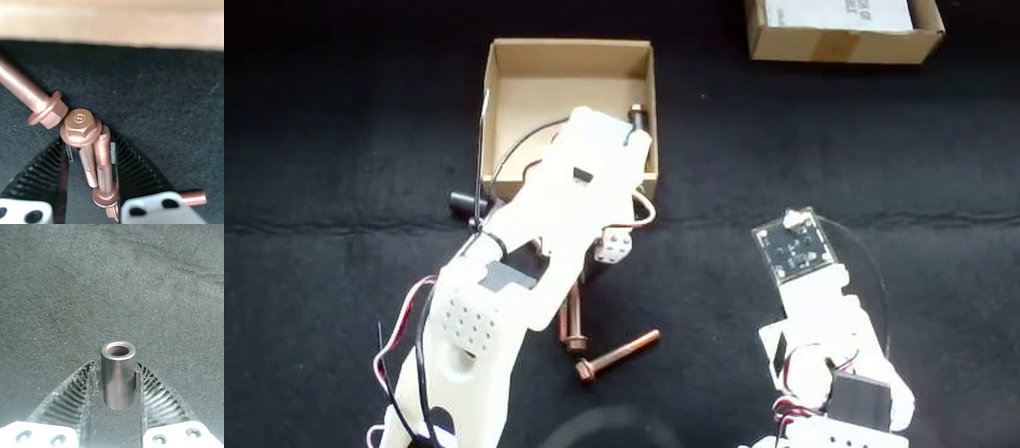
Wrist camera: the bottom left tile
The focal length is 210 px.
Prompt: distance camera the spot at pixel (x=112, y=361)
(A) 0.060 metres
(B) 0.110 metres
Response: B

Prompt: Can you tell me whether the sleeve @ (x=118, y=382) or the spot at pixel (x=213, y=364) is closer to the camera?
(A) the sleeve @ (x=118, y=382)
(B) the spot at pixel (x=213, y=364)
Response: A

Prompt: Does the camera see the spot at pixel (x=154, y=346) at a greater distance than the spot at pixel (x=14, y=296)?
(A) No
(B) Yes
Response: B

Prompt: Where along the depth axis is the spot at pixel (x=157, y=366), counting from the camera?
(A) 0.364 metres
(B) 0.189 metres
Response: B

